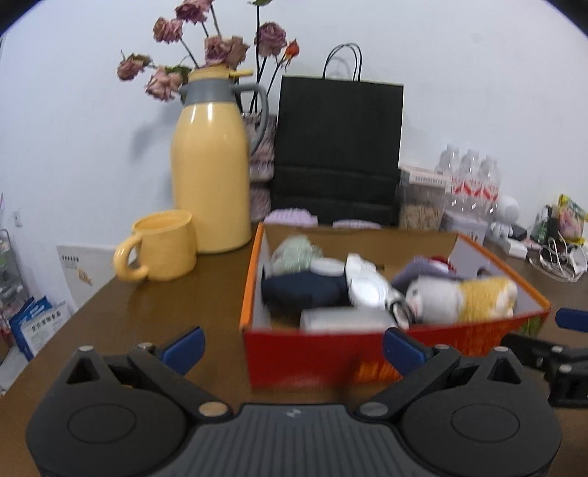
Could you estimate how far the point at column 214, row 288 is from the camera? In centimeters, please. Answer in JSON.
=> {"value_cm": 34.9}
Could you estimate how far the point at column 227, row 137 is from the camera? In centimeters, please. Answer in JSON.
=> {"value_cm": 37.9}
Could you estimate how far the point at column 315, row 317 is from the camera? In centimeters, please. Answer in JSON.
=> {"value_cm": 23.7}
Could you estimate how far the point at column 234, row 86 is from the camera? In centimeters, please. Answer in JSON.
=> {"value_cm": 36.3}
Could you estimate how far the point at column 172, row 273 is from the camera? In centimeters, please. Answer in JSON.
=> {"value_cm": 36.2}
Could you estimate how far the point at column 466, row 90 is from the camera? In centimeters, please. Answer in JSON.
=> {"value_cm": 47.7}
